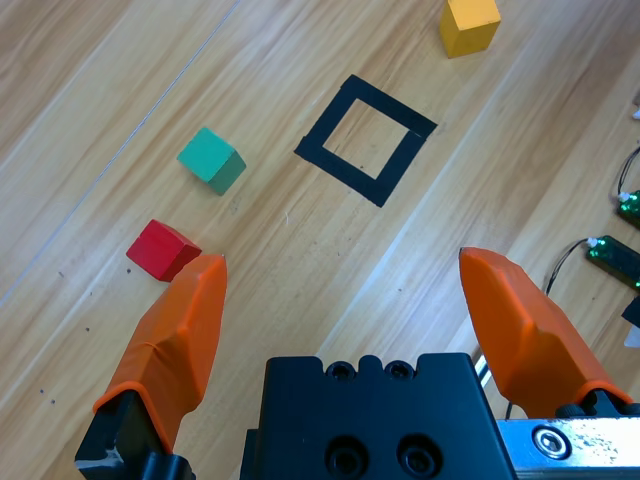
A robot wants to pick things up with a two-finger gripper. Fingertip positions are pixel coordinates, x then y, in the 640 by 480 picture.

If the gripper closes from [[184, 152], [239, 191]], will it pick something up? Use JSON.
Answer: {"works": true}

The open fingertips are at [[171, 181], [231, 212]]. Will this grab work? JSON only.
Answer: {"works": false, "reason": "slips"}

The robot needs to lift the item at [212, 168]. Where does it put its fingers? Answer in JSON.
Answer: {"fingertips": [[188, 197], [244, 135]]}

